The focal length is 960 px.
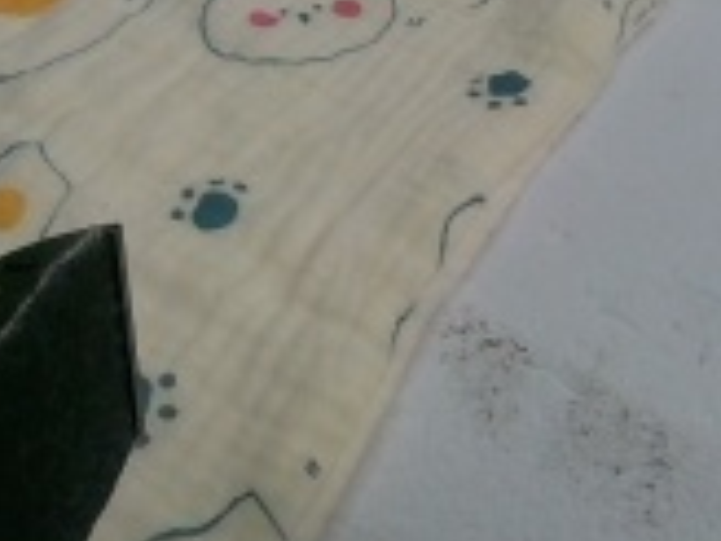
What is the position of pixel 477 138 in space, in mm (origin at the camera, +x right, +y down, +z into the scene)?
(27, -31, 219)

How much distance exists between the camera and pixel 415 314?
0.186 metres

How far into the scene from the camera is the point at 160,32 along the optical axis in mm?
245

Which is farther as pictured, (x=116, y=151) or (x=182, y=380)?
(x=116, y=151)

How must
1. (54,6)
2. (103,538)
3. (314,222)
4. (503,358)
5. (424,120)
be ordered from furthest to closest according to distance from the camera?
(54,6) > (424,120) > (314,222) > (503,358) > (103,538)

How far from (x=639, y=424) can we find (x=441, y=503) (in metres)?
0.039

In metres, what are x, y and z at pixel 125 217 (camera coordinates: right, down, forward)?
(-0.049, -0.011, 0.203)

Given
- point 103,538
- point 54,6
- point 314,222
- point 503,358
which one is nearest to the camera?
point 103,538

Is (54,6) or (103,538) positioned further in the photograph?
(54,6)

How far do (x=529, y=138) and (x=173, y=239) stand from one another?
83 millimetres

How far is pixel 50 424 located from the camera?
0.085 m

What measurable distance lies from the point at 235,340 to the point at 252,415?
1.7 cm

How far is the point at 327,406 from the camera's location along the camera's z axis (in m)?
0.173

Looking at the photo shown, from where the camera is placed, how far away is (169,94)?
0.229 m

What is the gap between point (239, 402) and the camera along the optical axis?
0.173m

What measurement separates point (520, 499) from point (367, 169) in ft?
0.274

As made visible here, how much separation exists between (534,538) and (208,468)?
0.182 feet

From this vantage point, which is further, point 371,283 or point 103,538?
point 371,283

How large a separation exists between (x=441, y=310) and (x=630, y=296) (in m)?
0.038

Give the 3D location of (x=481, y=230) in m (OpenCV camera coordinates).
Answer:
(0.026, -0.008, 0.200)

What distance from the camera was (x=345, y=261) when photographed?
0.195m

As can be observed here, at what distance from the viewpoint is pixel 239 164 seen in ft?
0.700

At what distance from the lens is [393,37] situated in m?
0.244
